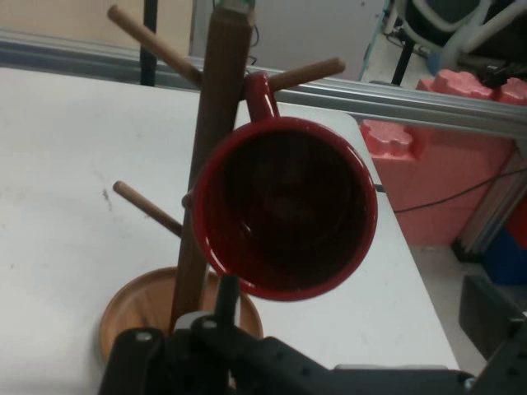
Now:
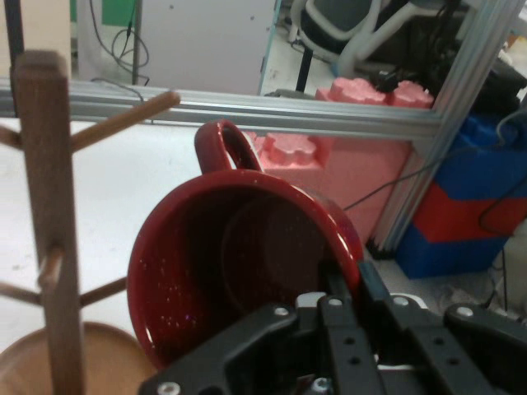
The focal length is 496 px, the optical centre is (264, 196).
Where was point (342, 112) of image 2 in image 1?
[446, 104]
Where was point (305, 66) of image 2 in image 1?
[404, 57]
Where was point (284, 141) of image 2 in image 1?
[380, 131]
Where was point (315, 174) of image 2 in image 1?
[408, 167]
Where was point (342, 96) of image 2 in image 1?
[446, 88]
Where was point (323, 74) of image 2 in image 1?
[418, 69]
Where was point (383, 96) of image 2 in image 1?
[489, 91]
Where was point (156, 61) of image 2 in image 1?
[263, 42]
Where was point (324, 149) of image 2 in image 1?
[421, 141]
